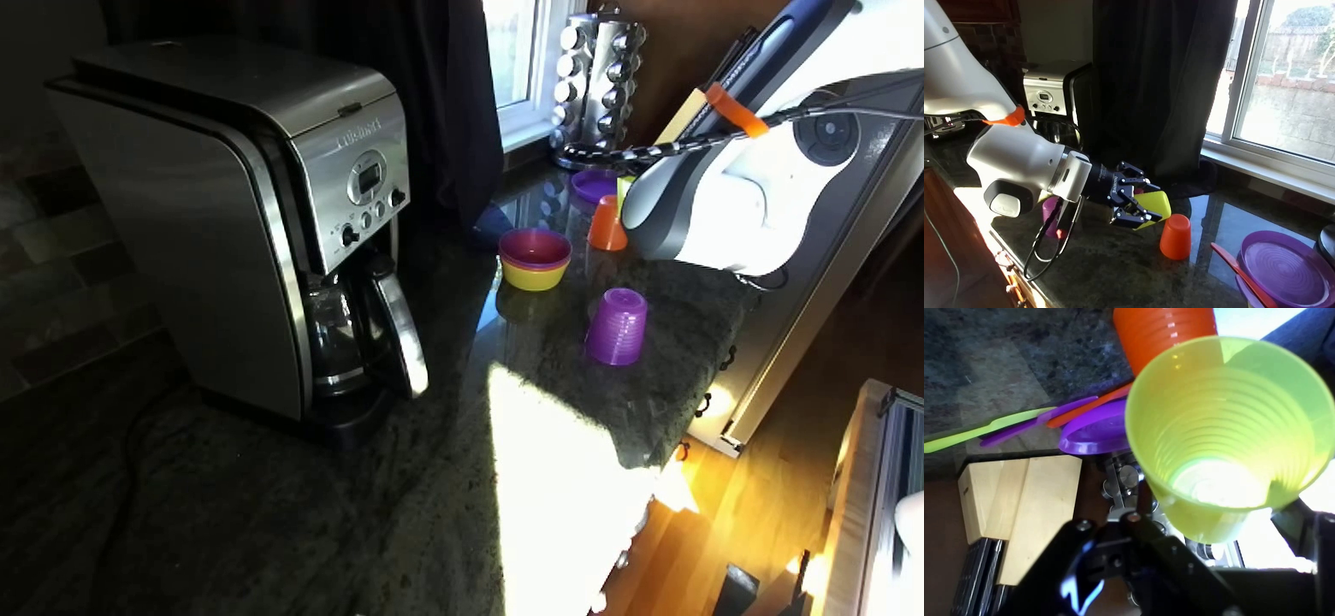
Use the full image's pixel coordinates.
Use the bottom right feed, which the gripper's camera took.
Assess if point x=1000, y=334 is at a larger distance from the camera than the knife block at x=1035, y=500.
No

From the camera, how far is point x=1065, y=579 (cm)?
9.0

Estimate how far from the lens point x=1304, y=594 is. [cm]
8.2

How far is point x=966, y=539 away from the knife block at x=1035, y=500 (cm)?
15.2

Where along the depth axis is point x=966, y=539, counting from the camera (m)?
0.564

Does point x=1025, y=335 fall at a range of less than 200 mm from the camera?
No

